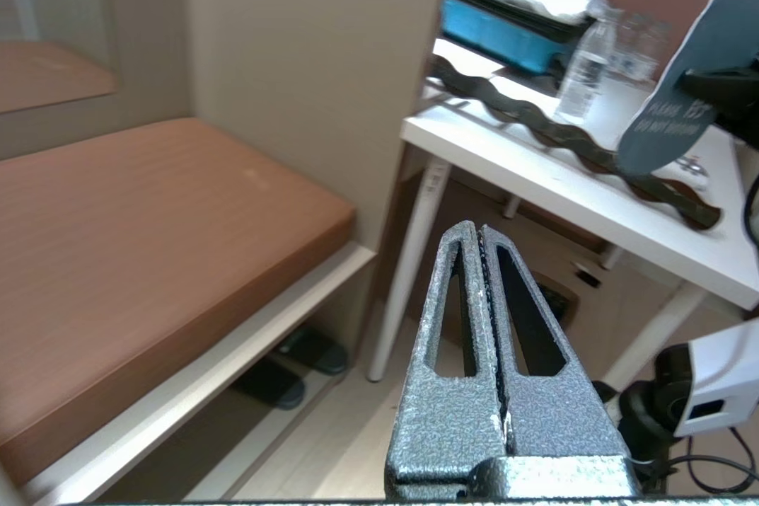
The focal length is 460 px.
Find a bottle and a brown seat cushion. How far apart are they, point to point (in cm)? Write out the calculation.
Bottle: pixel (580, 85), depth: about 83.5 cm
Brown seat cushion: pixel (153, 228), depth: about 66.1 cm
Difference across the image: about 72.4 cm
Depth difference = 83.5 - 66.1 = 17.4 cm
Straight-line distance = sqrt(difference across the image^2 + depth difference^2) = sqrt(72.4^2 + 17.4^2) = 74.5 cm
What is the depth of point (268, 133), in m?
0.89
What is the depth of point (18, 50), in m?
0.65
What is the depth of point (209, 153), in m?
0.85
